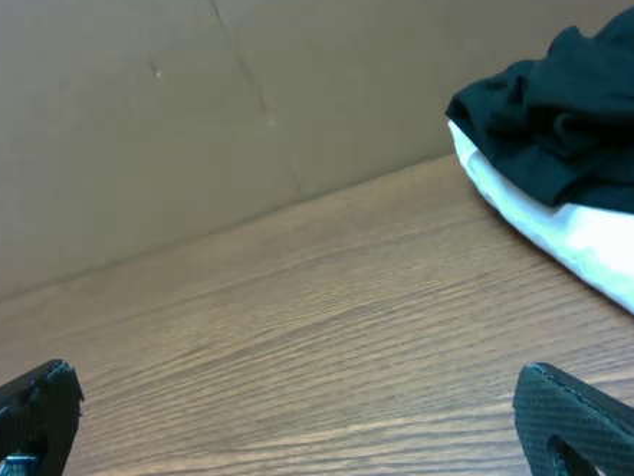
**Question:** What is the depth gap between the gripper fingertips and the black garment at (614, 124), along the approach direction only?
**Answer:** 210 millimeters

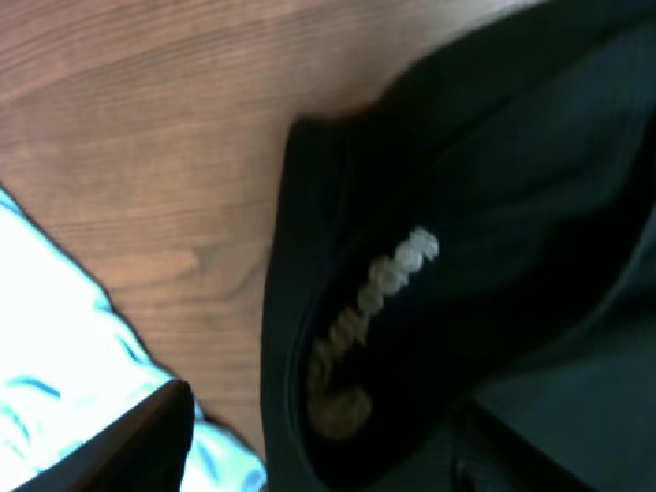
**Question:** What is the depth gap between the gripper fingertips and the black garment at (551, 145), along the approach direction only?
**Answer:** 83 millimeters

